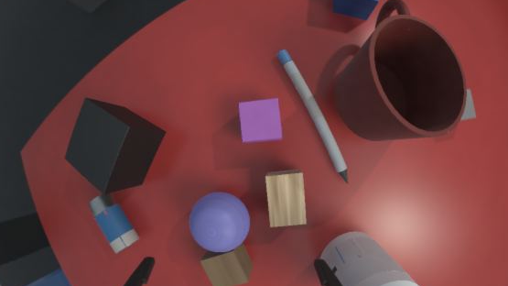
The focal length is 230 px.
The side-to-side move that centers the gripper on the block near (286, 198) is 1.5 inches to the right.
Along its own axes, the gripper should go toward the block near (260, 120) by 0.7 inches to the right and 2.5 inches up.
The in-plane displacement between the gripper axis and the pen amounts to 2.7 inches to the right and 2.7 inches up.
